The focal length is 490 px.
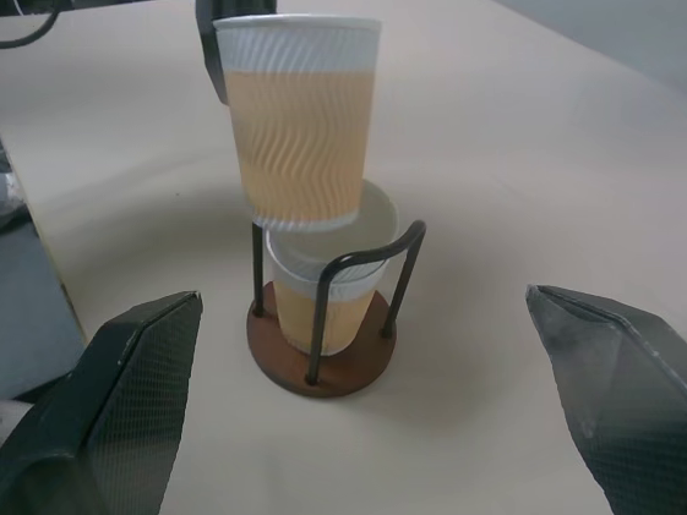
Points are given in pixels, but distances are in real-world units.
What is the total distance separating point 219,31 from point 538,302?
0.156m

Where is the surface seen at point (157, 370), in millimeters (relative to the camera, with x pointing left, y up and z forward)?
(30, -18, 75)

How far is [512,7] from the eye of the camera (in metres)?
0.844

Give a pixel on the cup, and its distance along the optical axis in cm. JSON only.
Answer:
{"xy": [347, 316], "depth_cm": 26.5}

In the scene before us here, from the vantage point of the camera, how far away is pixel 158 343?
0.250 feet

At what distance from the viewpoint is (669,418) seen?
66mm

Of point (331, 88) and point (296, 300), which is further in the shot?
point (296, 300)

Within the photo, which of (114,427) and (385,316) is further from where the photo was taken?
(385,316)

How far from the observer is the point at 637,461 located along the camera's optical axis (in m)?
0.071

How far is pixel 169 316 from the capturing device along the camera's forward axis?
0.268 ft

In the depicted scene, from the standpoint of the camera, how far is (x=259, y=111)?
19.1 centimetres

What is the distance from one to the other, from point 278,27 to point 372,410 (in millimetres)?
223

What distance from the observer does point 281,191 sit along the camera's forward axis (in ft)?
0.684

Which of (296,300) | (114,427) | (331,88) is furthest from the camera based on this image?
(296,300)

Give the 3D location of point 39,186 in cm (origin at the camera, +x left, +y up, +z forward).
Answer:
(26.1, 6.1, 40.1)

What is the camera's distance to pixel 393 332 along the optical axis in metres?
0.328

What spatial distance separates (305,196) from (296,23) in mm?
69

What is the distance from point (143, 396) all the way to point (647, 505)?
74 millimetres
